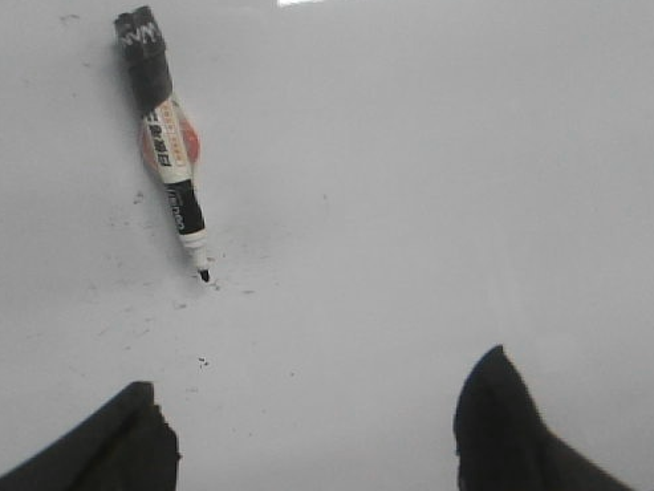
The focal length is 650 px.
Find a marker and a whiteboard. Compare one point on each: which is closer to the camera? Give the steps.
Marker: pixel (141, 39), depth ≈ 29.6 cm
Whiteboard: pixel (441, 177), depth ≈ 36.4 cm
Comparison: 29.6 < 36.4
Answer: marker
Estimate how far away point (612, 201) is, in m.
0.38
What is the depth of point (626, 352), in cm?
41.8
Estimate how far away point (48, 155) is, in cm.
33.7
